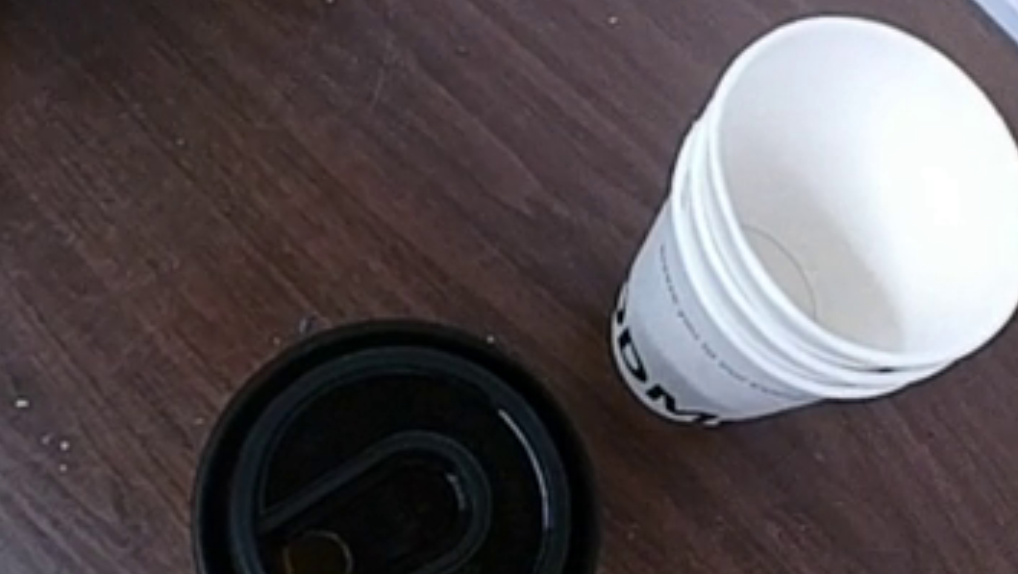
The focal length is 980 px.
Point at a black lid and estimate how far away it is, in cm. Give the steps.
Position in the image: (393, 506)
Edge pixels: (194, 523), (595, 523)
Size in the image = 595 − 194 = 401 px
True size ≈ 8.7 cm
Depth = focal length × true size ÷ size in the image = 980 × 8.7 ÷ 401 = 21.3 cm
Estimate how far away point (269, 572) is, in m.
0.189
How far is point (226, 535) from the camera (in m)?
0.203
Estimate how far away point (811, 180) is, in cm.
21.6
